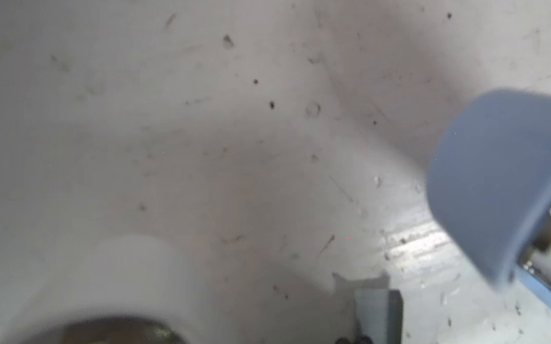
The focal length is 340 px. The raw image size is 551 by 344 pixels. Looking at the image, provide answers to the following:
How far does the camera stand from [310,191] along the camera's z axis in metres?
0.090

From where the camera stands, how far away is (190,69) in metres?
0.086

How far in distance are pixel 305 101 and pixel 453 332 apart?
78 millimetres

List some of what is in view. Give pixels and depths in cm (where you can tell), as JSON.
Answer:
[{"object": "blue stapler", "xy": [515, 186], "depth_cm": 3.5}, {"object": "white stapler", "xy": [111, 299]}]

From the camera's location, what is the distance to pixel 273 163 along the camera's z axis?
89 mm

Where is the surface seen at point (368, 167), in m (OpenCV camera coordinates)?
(0.025, -0.001, 0.088)

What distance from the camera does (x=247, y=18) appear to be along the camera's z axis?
0.082 meters

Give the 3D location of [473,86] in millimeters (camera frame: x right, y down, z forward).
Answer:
(51, -21, 81)

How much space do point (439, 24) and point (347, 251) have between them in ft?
0.198

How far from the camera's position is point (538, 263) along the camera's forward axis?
0.247ft

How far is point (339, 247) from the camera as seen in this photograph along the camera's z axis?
93 millimetres

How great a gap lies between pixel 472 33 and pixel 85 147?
9.7cm

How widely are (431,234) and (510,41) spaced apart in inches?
2.08

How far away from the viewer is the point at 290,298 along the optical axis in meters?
0.097

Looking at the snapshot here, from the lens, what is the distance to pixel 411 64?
0.266 feet
